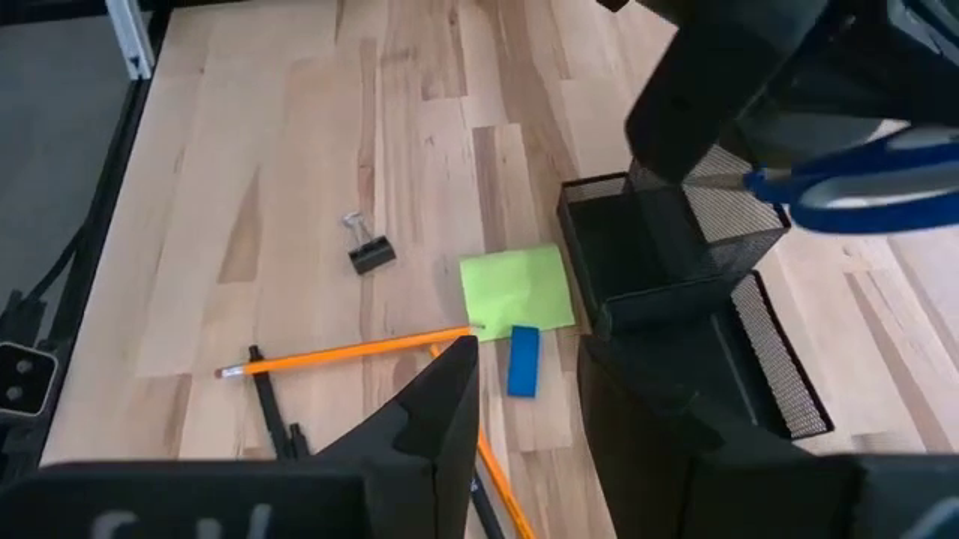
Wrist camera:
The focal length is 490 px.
Ignoring left-right and up-down, how far ahead of the fingers along the approach axis is the small blue block in centimeters?
=> 19.7 cm
For the tool to point directly at the small blue block, does it move up or down in the camera picture?
=> Down
